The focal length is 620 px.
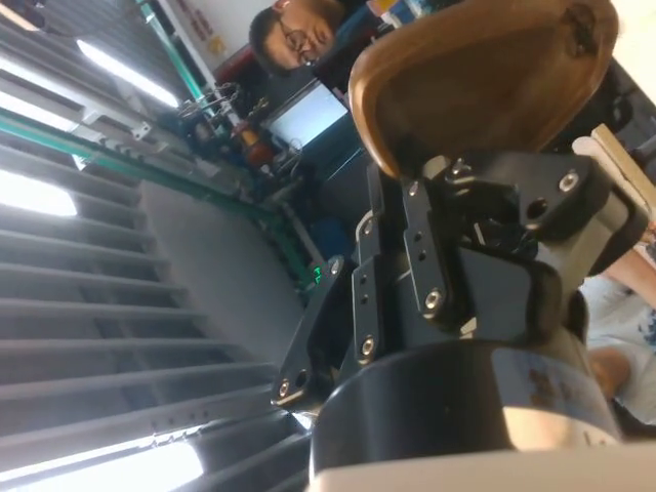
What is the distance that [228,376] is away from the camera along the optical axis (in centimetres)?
347.2

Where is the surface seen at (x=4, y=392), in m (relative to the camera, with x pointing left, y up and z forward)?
(1.104, -0.458, 2.130)

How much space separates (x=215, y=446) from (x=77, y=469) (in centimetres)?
100.1

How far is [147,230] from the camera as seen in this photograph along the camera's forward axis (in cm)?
366.2

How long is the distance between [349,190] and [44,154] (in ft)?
8.47

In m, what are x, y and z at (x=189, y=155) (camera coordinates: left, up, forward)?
(0.921, 0.663, 4.069)

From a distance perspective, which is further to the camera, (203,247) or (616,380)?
(203,247)

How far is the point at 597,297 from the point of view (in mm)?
1820

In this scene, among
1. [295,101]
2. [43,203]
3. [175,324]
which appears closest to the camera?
[43,203]

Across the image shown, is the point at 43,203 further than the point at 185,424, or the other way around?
the point at 43,203

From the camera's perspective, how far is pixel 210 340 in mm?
3502

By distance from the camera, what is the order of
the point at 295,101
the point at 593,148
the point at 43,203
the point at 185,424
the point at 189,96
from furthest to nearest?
the point at 295,101, the point at 189,96, the point at 43,203, the point at 185,424, the point at 593,148

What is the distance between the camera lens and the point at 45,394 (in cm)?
228.9

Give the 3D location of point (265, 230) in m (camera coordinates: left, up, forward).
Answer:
(0.509, 0.212, 4.910)

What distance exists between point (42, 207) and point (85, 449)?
1.27 m

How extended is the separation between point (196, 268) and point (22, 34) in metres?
1.59

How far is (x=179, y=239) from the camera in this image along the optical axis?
3.82m

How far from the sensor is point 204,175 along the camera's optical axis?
168.03 inches

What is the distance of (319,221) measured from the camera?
5.11 metres

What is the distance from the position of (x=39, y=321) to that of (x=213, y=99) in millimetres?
2517

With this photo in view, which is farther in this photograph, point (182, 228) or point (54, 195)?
point (182, 228)

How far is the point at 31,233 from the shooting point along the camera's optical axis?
298.6cm

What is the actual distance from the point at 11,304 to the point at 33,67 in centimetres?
118.6
